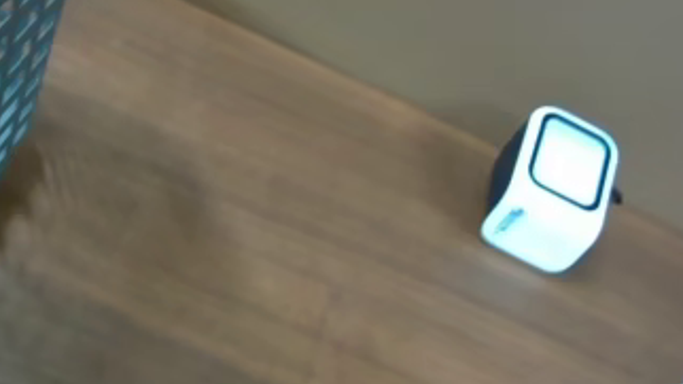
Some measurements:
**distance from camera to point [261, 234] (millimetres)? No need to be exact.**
I'd say 544 millimeters.

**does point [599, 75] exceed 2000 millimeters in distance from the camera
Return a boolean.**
False

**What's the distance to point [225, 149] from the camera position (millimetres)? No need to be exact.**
Point [225, 149] sits about 592 millimeters away.

